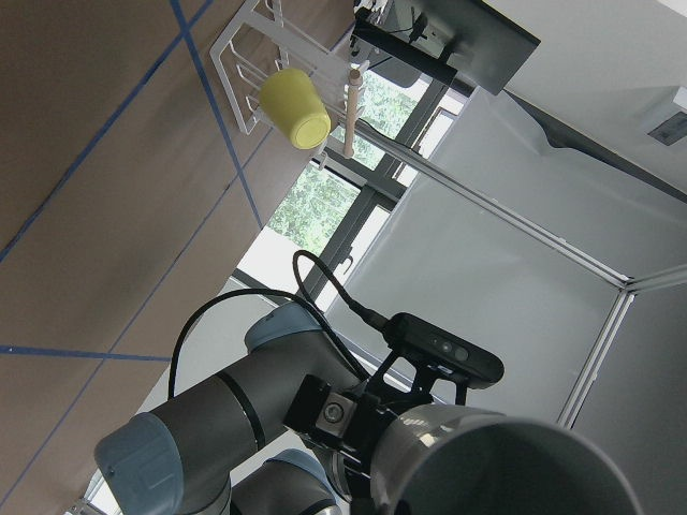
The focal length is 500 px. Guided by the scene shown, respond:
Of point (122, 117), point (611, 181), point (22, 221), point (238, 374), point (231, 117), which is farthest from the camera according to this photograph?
point (611, 181)

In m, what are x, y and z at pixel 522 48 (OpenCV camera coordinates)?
(0.330, -0.392, 0.923)

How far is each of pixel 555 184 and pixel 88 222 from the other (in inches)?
107.74

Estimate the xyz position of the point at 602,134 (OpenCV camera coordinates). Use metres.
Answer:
(1.439, -0.701, 2.774)

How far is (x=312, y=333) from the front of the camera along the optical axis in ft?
1.517

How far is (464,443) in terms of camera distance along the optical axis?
221 millimetres

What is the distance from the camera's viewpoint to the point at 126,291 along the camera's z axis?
773 mm

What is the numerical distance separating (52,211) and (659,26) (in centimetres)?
236.9

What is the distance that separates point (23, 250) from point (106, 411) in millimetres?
611

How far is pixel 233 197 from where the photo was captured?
3.205ft

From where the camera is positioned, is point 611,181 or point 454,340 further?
point 611,181

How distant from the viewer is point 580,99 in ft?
8.629

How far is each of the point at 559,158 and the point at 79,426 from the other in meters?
2.755

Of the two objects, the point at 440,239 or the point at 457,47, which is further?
the point at 440,239

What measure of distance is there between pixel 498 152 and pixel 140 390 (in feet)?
7.763

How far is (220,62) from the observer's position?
61.6 centimetres

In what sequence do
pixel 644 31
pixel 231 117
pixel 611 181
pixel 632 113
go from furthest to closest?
1. pixel 611 181
2. pixel 632 113
3. pixel 644 31
4. pixel 231 117

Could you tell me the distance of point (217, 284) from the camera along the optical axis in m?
1.221

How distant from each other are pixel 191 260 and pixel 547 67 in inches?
90.80

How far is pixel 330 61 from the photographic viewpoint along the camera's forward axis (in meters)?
0.600

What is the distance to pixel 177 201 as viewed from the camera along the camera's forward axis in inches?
29.72

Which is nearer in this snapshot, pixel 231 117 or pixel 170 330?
pixel 231 117

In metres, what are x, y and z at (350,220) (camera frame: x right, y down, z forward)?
(0.036, -0.225, 2.807)
